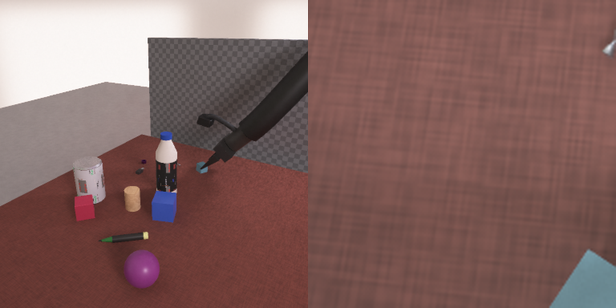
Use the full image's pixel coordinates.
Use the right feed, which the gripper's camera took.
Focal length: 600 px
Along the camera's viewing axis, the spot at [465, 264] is sixteen centimetres out.
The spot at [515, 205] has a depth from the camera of sixteen centimetres.
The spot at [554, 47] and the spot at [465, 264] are seven centimetres apart.
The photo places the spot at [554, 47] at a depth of seventeen centimetres.
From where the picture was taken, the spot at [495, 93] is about seventeen centimetres away.
